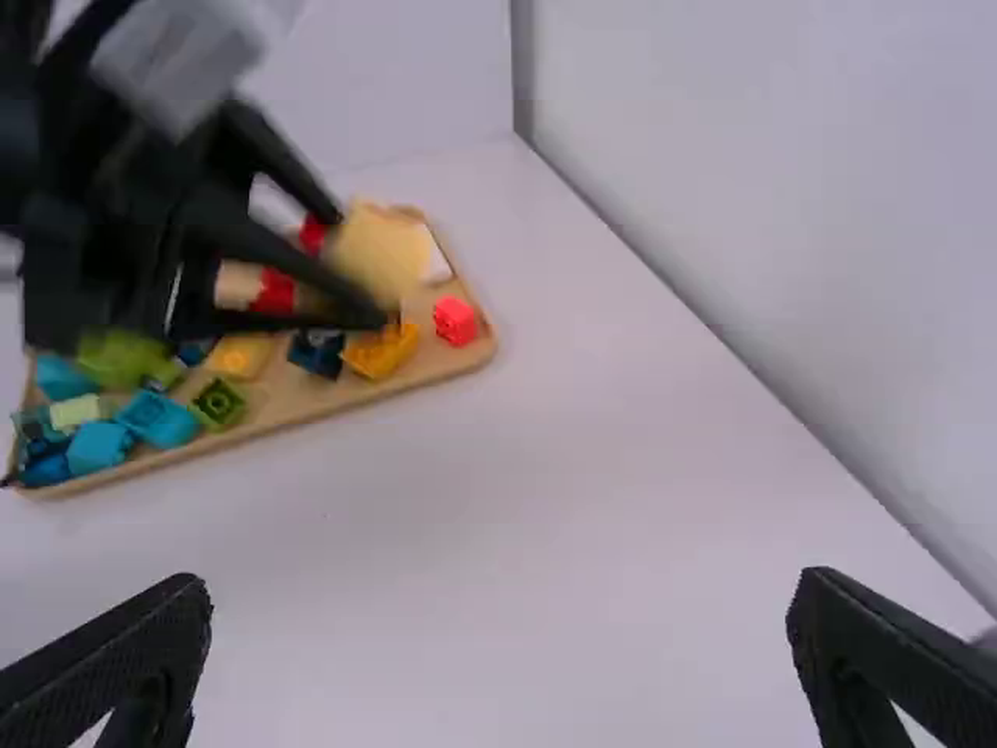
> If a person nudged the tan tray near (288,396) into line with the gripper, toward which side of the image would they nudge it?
right
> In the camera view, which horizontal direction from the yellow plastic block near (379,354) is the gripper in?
right
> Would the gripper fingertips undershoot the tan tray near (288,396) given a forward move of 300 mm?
yes
